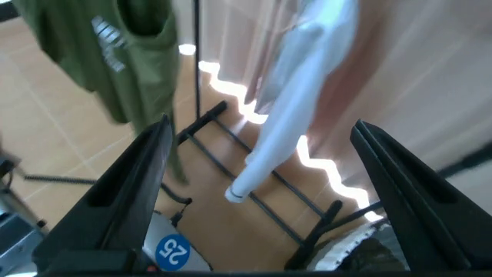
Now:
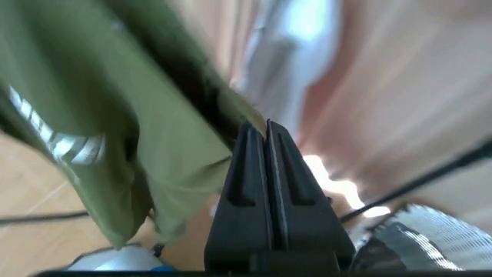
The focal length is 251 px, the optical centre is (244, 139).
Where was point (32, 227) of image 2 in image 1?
[67, 188]
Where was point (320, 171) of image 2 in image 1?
[334, 175]
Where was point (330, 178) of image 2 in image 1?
[343, 183]
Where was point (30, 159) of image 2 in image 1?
[72, 129]
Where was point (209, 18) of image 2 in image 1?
[246, 19]
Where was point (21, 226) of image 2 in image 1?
[58, 185]
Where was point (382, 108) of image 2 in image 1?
[399, 116]
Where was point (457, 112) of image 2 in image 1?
[471, 126]
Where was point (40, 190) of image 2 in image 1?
[77, 157]
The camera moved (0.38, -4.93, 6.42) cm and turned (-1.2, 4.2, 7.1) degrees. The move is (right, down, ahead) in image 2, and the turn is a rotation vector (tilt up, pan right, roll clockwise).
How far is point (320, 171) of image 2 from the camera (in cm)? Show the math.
In image 1: (334, 175)
Lens distortion: small
With the camera's turn undone = (334, 175) rotated by (1.2, -4.2, -7.1) degrees = (317, 159)
Parallax in y = 159 - 171 = -12 px
Pixels from centre = 159 - 139 = 20 px
Depth = (focal length × move down - pixels from centre × move ahead) / parallax = (251 × (-4.93) - 20 × 6.42) / (-12) = (-1237.43 - 128.4) / (-12) = -1365.83 / (-12) = 113.8 cm
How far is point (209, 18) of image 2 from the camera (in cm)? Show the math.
In image 1: (246, 19)
Lens distortion: small
With the camera's turn undone = (246, 19) rotated by (1.2, -4.2, -7.1) degrees = (212, 14)
Parallax in y = 14 - 18 = -4 px, too small to triangulate
Depth ≈ 84.6 cm
